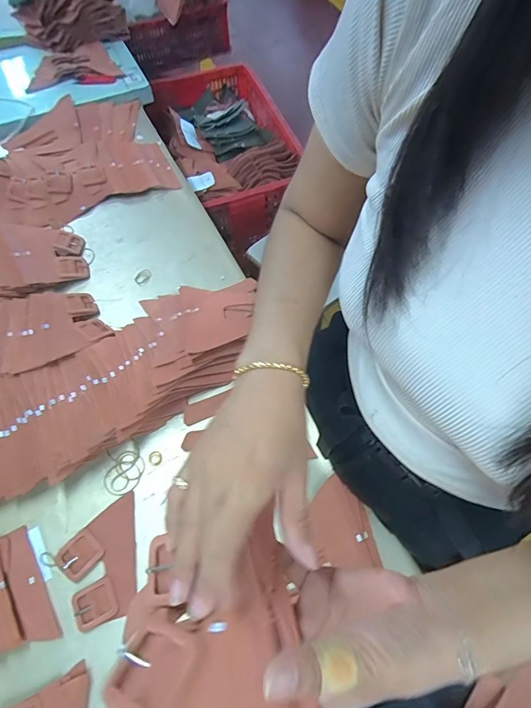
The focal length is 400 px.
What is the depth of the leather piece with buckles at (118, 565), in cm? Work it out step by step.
Endpoints: (132, 492), (81, 631)
Actual size ~ 19.4 cm
Apparent size = sqrt((132 - 81)**2 + (631 - 492)**2) = 148 px
Depth = focal length * actual size / apparent size = 400 * 19.4 / 148 = 52.4 cm
